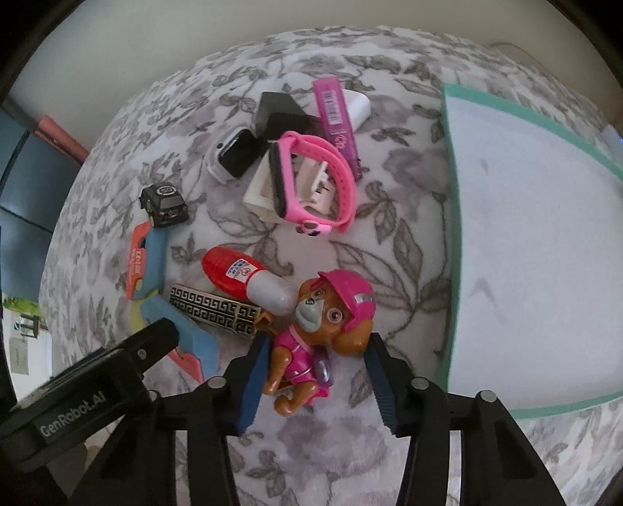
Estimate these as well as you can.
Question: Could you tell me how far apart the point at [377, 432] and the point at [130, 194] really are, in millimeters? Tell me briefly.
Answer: About 367mm.

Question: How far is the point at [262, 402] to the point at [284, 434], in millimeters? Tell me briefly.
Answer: roughly 26mm

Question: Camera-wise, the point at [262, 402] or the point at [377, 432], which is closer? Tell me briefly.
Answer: the point at [377, 432]

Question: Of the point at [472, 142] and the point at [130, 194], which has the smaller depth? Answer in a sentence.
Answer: It looks like the point at [472, 142] is nearer.

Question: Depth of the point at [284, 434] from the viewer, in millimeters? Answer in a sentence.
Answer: I'd say 129mm.

